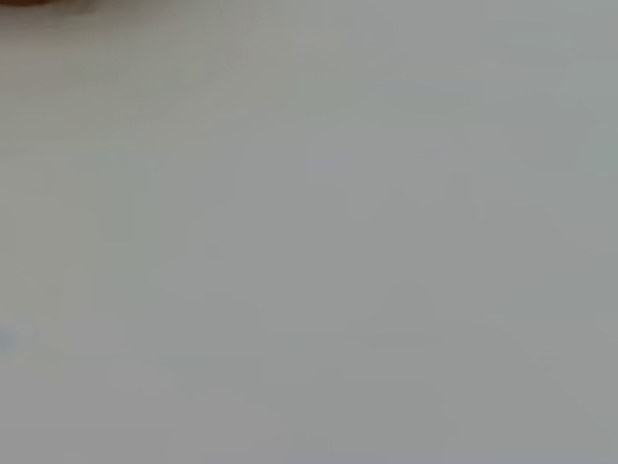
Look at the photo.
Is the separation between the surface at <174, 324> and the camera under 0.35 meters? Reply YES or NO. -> NO
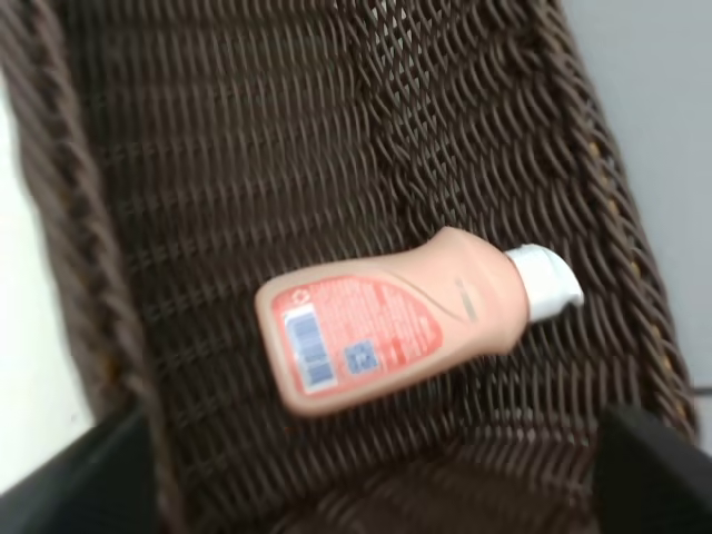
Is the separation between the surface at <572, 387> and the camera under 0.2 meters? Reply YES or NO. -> NO
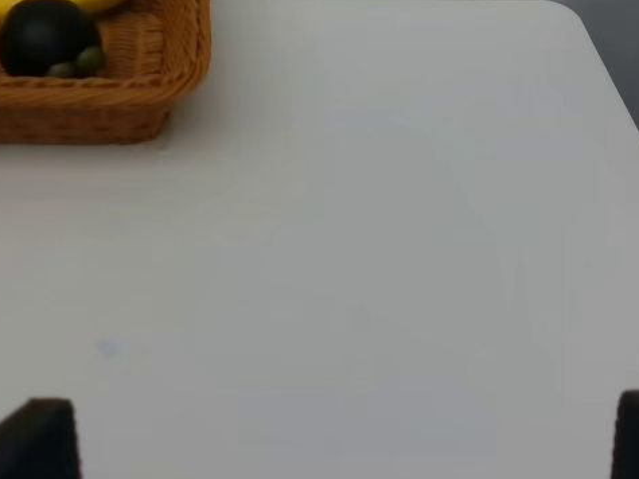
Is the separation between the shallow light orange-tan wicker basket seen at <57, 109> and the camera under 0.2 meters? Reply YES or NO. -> NO
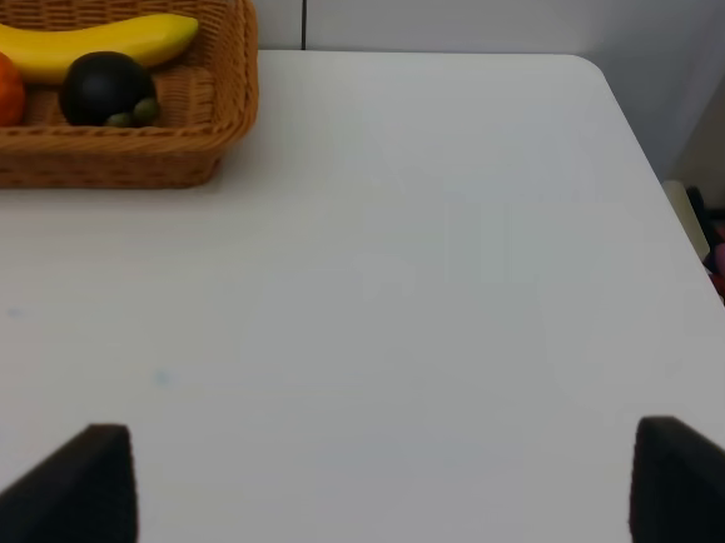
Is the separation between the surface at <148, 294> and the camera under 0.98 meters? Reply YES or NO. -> YES
